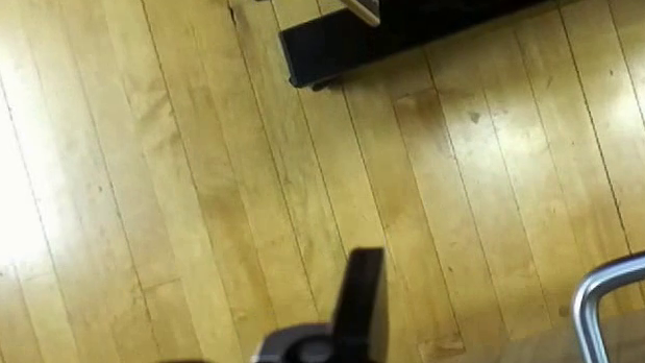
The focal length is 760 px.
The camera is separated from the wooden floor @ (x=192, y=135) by 1.06 m.
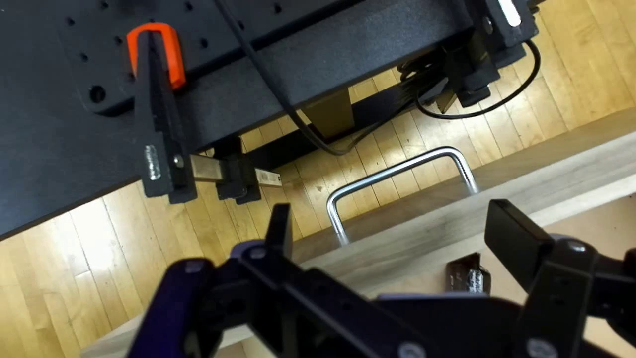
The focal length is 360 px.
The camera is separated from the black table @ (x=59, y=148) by 0.25 m.
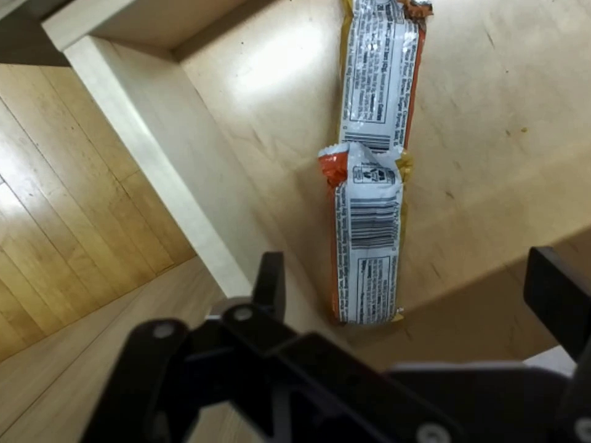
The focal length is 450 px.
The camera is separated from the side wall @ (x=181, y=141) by 0.21 m.
